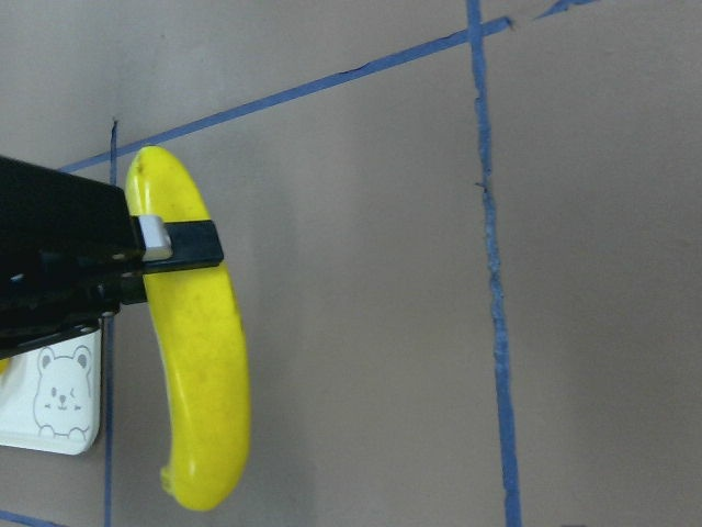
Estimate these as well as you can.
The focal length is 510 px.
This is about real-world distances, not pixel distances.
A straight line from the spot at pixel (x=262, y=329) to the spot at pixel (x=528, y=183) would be 0.242 meters long.
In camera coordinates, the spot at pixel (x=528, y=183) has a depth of 0.334 meters.
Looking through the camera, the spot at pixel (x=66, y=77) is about 0.613 meters away.
